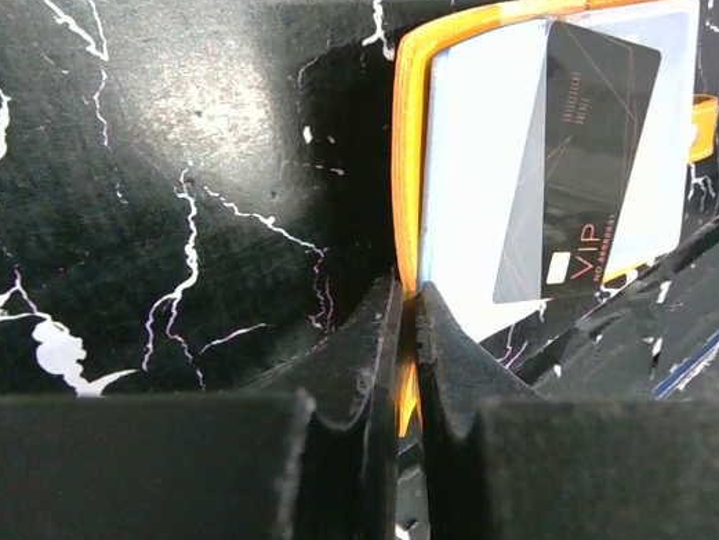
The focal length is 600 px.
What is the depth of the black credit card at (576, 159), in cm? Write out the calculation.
Actual size ≈ 8.3 cm
Edges: (542, 295), (607, 37)
Apparent size = √((607 − 542)² + (295 − 37)²) = 266 px
Distance = focal length × actual size ÷ apparent size = 600 × 8.3 ÷ 266 = 18.7 cm
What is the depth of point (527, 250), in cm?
18.5
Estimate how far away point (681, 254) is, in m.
0.281
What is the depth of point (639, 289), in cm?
26.8
